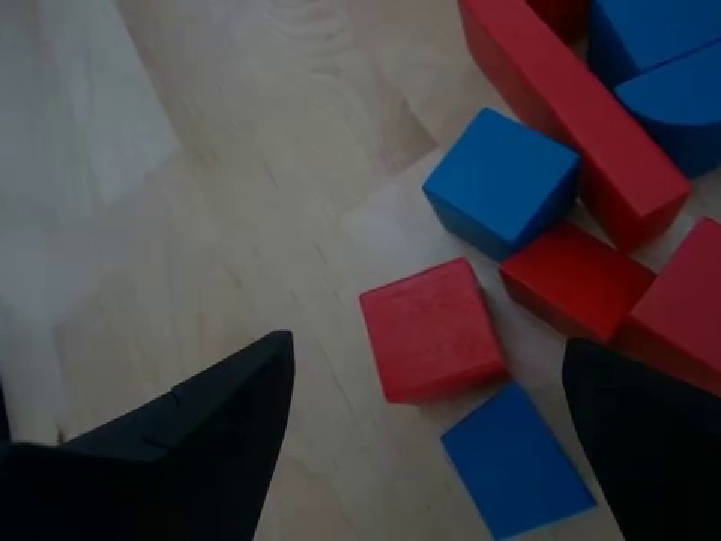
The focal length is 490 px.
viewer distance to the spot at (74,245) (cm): 22
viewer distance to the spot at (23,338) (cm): 21
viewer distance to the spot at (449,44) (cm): 18
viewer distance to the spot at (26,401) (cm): 20
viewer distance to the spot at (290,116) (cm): 20
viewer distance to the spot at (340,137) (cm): 18
